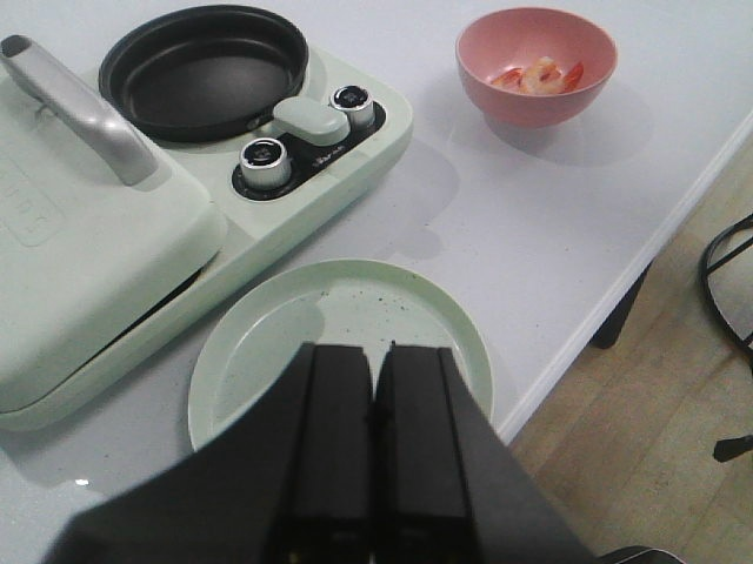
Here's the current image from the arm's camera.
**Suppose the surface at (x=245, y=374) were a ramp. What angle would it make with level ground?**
approximately 2 deg

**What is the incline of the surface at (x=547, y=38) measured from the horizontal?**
approximately 62 deg

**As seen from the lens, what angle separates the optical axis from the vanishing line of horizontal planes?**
approximately 55 deg

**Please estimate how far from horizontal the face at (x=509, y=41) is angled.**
approximately 67 deg

